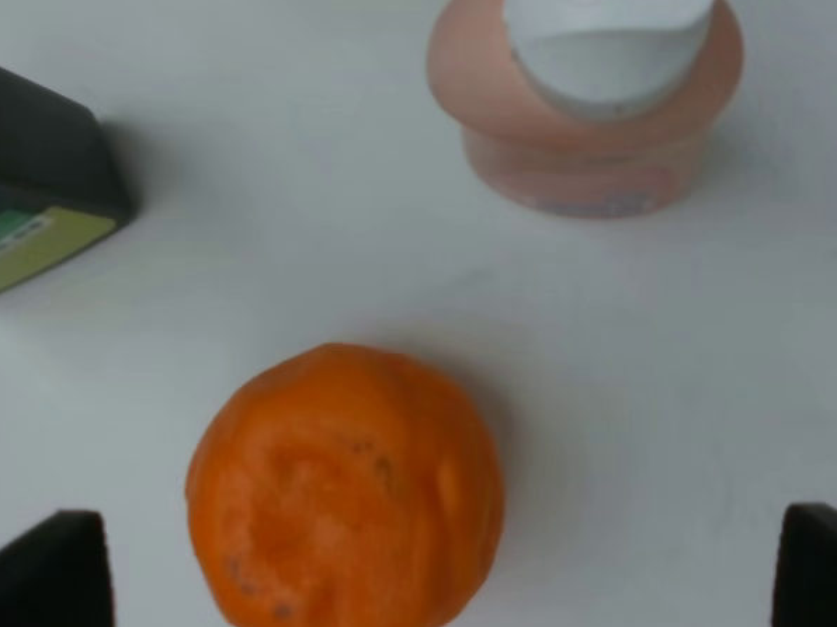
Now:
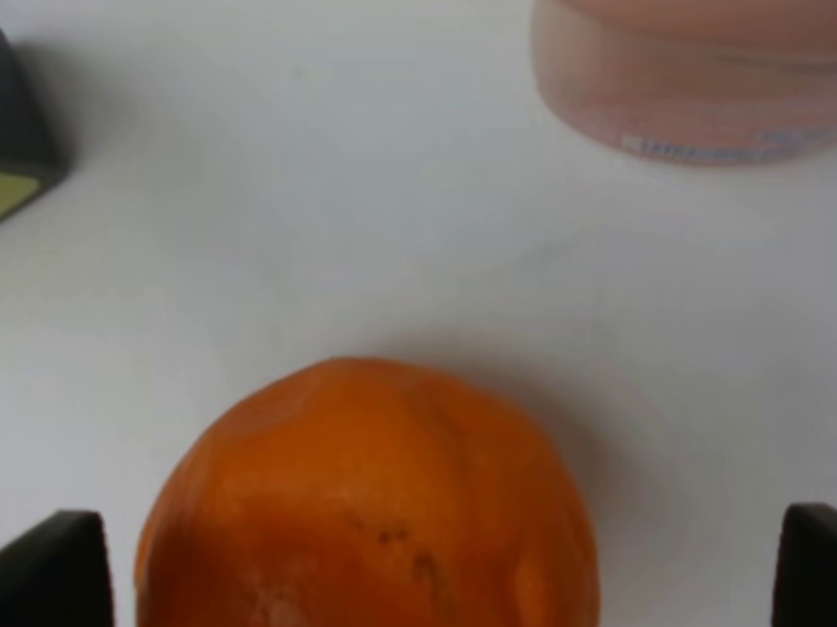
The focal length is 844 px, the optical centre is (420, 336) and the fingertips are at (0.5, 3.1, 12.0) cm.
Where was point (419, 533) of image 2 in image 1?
[380, 445]
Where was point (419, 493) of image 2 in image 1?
[381, 421]
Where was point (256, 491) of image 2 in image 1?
[274, 423]
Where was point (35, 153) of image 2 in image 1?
[113, 200]
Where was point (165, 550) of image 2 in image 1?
[210, 466]
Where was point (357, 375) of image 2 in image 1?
[343, 352]
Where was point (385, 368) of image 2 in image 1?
[362, 349]
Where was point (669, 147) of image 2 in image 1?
[553, 206]
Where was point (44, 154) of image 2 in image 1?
[120, 202]
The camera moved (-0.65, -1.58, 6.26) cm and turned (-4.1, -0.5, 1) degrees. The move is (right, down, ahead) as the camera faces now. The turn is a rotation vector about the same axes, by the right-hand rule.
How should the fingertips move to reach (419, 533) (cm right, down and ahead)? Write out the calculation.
Same point in image 1: (380, 445)
Lens distortion: small
Without the rotation = (380, 445) rotated by (4.1, 0.5, -1) degrees = (389, 385)
Disparity in y = 385 - 533 = -148 px
Pixels from centre = 385 - 336 = 49 px
Depth = (focal length * move down - pixels from centre * move ahead) / disparity = (844 * (-1.58) - 49 * 6.26) / (-148) = (-1333.52 - 306.74) / (-148) = -1640.26 / (-148) = 11.1 cm
Right of the camera = (x - centre x) * depth / focal length = (419 - 420) * 11.1 / 844 = 0.0 cm
Down from the camera = (y - centre y) * depth / focal length = (533 - 336) * 11.1 / 844 = 2.6 cm
From the fingertips = (right, down, depth) - fingertips = (0.0, 2.6, 11.1) - (0.5, 3.1, 12.0) = (-0.5, -0.5, -0.9) cm
Between the fingers? yes
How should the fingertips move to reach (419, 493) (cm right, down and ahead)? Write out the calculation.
Same point in image 1: (381, 421)
Lens distortion: small
Without the rotation = (381, 421) rotated by (4.1, 0.5, -1) degrees = (390, 361)
Disparity in y = 361 - 493 = -132 px
Pixels from centre = 361 - 336 = 25 px
Depth = (focal length * move down - pixels from centre * move ahead) / disparity = (844 * (-1.58) - 25 * 6.26) / (-132) = (-1333.52 - 156.5) / (-132) = -1490.02 / (-132) = 11.3 cm
Right of the camera = (x - centre x) * depth / focal length = (419 - 420) * 11.3 / 844 = 0.0 cm
Down from the camera = (y - centre y) * depth / focal length = (493 - 336) * 11.3 / 844 = 2.1 cm
From the fingertips = (right, down, depth) - fingertips = (0.0, 2.1, 11.3) - (0.5, 3.1, 12.0) = (-0.5, -1.0, -0.7) cm
Between the fingers? maybe
